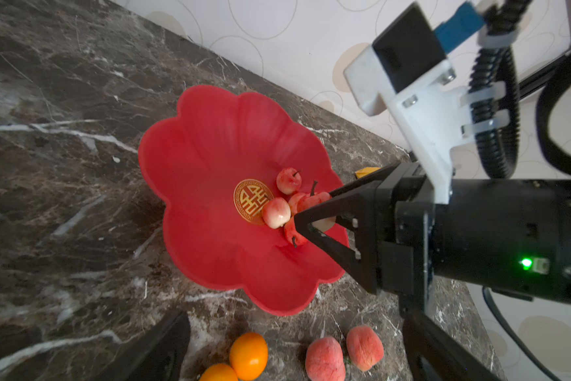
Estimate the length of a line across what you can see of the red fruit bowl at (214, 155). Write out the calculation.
Physical size ≈ 22.4 cm
Edges: (161, 120), (331, 282)
Apparent size = √((331 - 161)² + (282 - 120)²) = 235 px
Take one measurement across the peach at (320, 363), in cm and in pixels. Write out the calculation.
Physical size ≈ 3.9 cm
Edges: (305, 366), (343, 359)
Apparent size = √((343 - 305)² + (366 - 359)²) = 39 px
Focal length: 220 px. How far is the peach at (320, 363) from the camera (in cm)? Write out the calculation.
Depth = focal length · physical size / apparent size = 220 · 3.9 / 39 = 22.0 cm
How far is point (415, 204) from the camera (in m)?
0.102
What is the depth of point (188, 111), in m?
0.228
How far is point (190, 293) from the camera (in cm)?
20.3
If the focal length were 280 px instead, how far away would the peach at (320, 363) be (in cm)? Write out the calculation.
Depth = focal length · physical size / apparent size = 280 · 3.9 / 39 = 28.0 cm
